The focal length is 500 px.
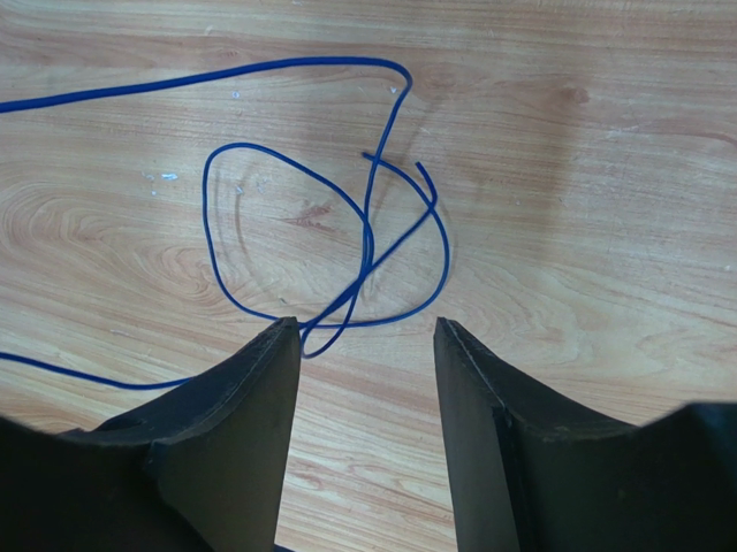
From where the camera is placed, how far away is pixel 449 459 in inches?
4.67

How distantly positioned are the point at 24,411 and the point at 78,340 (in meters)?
0.093

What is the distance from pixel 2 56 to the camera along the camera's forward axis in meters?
0.242

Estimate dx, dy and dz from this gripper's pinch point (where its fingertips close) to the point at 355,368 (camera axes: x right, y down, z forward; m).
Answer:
(-0.005, 0.027, 0.083)

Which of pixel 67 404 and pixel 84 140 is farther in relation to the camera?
pixel 67 404

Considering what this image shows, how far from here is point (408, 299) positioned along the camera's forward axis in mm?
213

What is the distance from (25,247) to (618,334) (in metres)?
0.309

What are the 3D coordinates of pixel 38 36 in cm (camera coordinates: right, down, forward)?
(-15.6, -11.3, 23.1)

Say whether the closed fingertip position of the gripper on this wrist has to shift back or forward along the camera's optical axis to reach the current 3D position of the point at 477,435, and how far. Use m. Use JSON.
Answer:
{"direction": "back", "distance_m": 0.062}

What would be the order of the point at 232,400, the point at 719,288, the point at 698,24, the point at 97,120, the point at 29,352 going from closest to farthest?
1. the point at 232,400
2. the point at 698,24
3. the point at 719,288
4. the point at 97,120
5. the point at 29,352

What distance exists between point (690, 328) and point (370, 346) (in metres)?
0.126

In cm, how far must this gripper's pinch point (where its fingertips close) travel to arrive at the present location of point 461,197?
7.2

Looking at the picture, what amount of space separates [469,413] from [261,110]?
160 mm

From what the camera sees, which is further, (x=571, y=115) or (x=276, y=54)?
(x=276, y=54)

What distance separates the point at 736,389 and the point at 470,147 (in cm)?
13.2

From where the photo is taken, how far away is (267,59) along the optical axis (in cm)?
19.8

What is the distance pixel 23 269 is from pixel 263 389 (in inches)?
10.38

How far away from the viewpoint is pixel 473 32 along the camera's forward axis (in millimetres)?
170

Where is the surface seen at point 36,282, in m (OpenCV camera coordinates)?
(-0.195, 0.004, 0.288)

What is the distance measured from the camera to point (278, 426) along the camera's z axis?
4.46 inches

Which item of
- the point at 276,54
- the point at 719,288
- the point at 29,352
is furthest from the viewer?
the point at 29,352

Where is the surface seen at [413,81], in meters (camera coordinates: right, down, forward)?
(0.017, -0.072, 0.182)

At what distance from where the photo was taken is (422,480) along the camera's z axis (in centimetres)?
24.2

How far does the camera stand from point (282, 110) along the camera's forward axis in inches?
7.98

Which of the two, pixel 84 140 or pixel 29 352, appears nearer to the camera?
pixel 84 140

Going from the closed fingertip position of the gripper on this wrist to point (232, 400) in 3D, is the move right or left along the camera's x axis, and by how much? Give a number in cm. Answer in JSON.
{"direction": "left", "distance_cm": 2.2}

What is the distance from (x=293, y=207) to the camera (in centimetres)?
21.6
